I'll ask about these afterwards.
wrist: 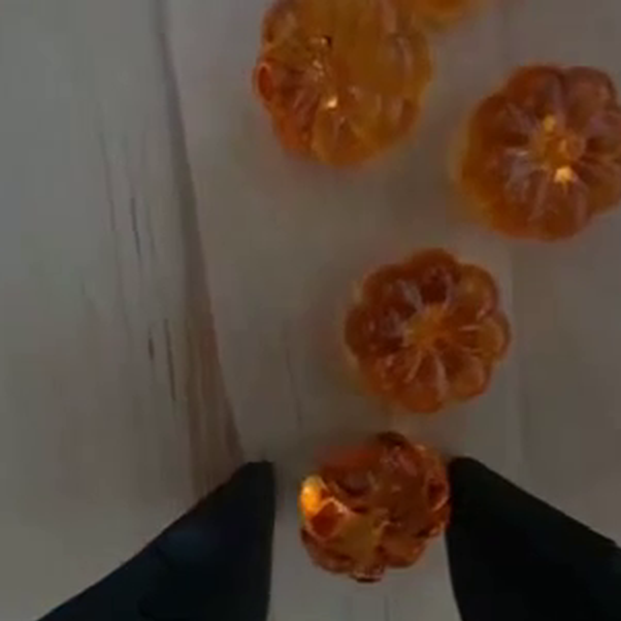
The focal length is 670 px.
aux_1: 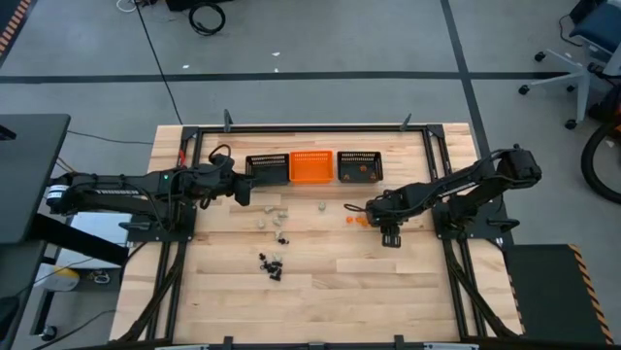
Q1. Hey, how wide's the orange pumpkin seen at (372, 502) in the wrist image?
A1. 0.9 inches

